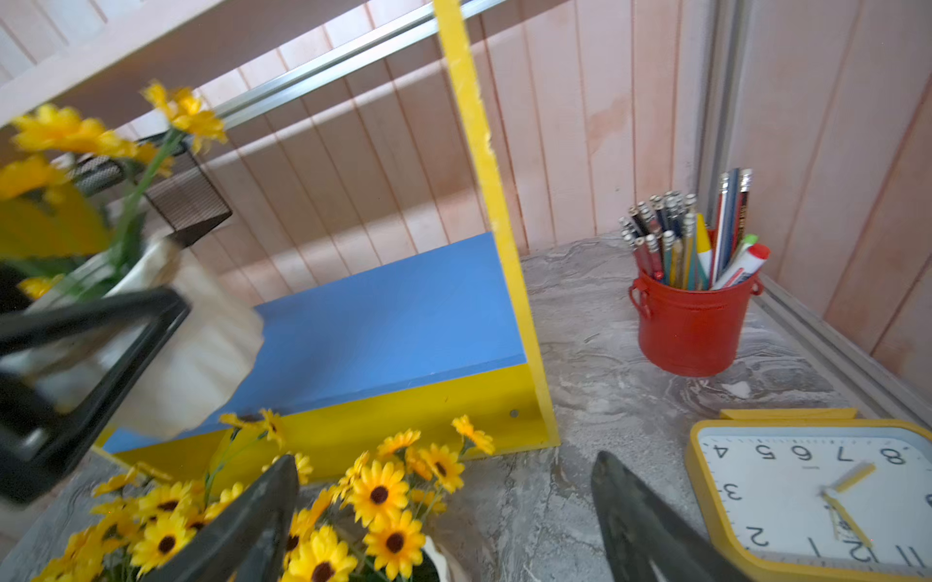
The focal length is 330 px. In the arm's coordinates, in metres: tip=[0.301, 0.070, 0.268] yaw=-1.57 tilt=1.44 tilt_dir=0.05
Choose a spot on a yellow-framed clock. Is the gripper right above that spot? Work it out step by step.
Yellow-framed clock: pixel (807, 493)
Where the gripper would land: below the picture
Offset right in the picture ≈ 0.191 m
Offset up in the picture ≈ 0.069 m
Picture right, in the arm's axes = (cos(yaw), sin(yaw)) = (cos(-1.57), sin(-1.57)) = (0.001, -1.000)
Picture up, in the arm's axes = (-sin(yaw), cos(yaw)) = (1.000, 0.001)
Move = offset right × picture right + offset up × picture up = 0.191 × (0.001, -1.000) + 0.069 × (1.000, 0.001) = (0.069, -0.191) m
Target = tip + move = (0.301, 0.070) + (0.069, -0.191) = (0.370, -0.121) m
Distance to move = √(0.069² + (-0.191)²) = 0.203 m
Lined up (within 0.02 m)? 0.203 ≥ 0.02, so no
